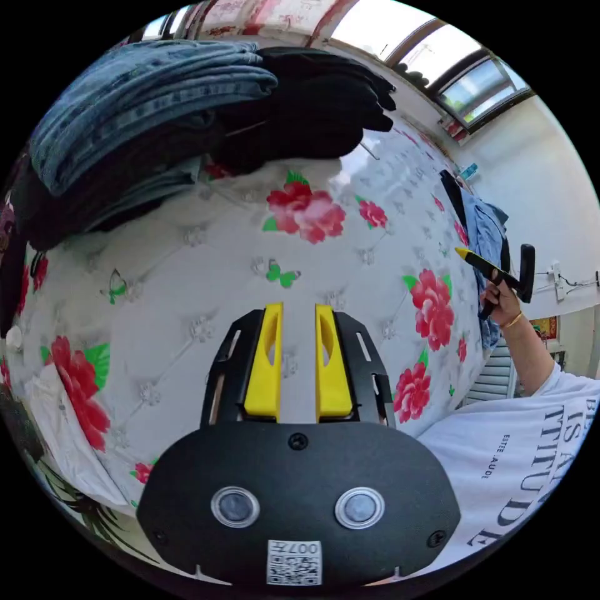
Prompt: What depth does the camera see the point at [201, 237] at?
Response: About 0.247 m

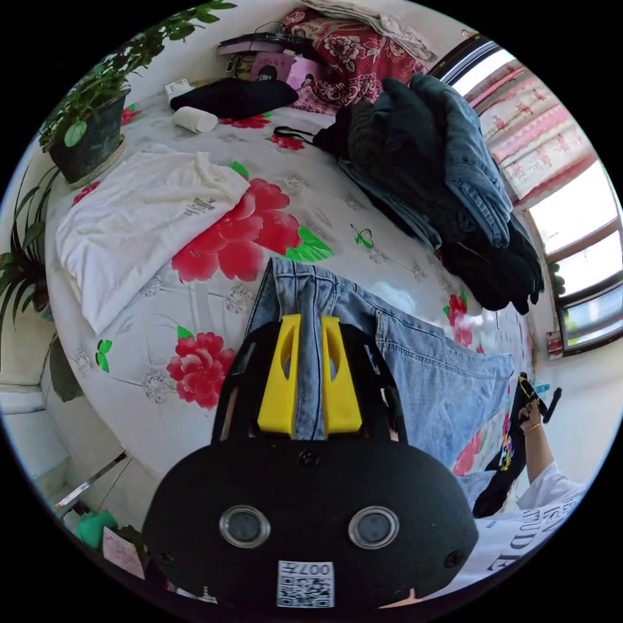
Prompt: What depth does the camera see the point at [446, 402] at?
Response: About 0.369 m

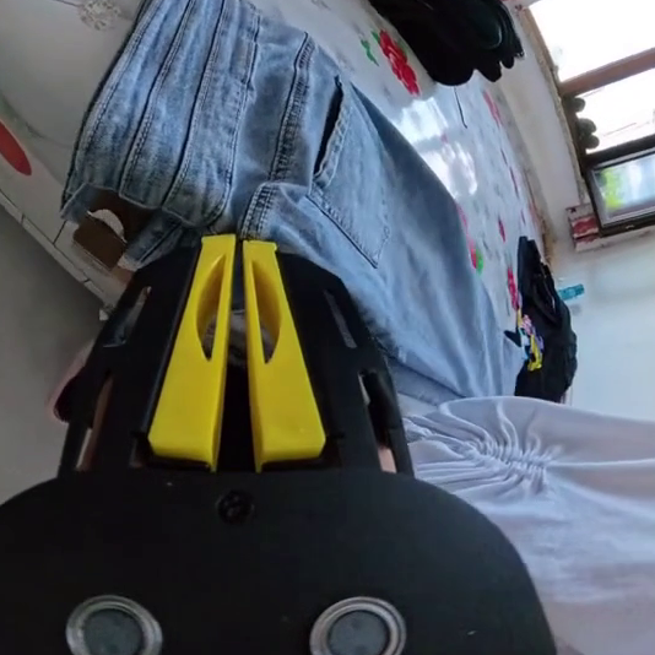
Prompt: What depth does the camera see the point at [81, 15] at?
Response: About 0.161 m

